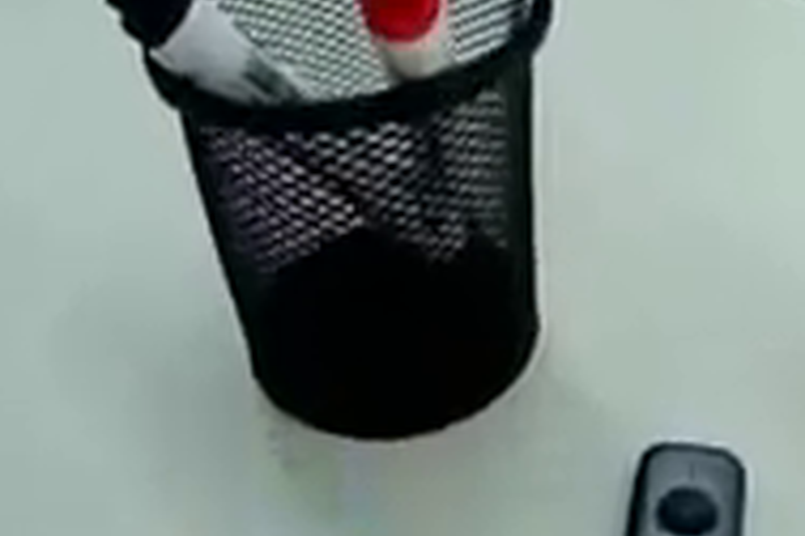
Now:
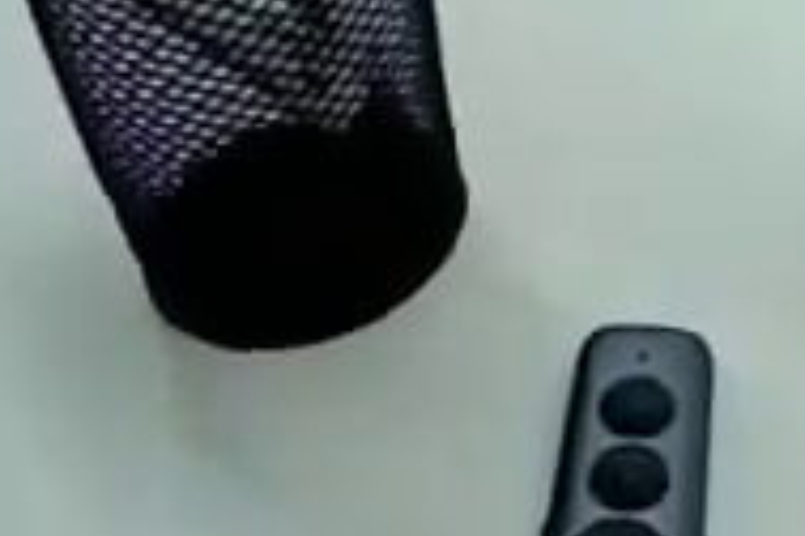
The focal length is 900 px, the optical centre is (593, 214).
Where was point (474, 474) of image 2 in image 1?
out of view
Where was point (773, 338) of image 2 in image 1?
[792, 454]
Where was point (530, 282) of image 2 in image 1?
[587, 389]
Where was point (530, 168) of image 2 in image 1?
[589, 290]
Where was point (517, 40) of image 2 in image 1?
[575, 163]
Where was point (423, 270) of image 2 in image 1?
[503, 383]
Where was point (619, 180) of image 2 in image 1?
[666, 308]
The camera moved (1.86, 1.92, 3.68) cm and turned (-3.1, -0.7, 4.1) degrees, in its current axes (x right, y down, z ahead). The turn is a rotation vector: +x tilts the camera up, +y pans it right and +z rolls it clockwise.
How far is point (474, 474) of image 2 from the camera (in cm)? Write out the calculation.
Match in image 1: out of view, so can't triangulate
Depth by eye ~ 15.5 cm
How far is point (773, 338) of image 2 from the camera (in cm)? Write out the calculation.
Match in image 1: (792, 454)
Lens distortion: too large to triangulate
Depth by eye ~ 17.7 cm
